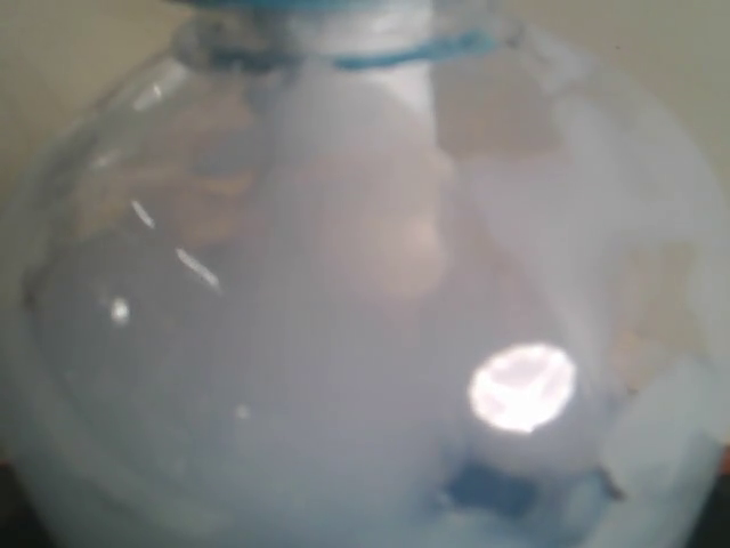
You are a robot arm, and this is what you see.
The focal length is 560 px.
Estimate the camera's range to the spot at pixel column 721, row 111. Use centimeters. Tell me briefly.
It's about 32.0cm away.
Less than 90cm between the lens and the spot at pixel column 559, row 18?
yes
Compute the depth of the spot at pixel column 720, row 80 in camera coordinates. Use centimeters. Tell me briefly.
Depth: 31.5cm.
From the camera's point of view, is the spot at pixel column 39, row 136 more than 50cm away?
no
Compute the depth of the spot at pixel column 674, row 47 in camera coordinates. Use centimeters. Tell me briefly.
Around 32.8cm.
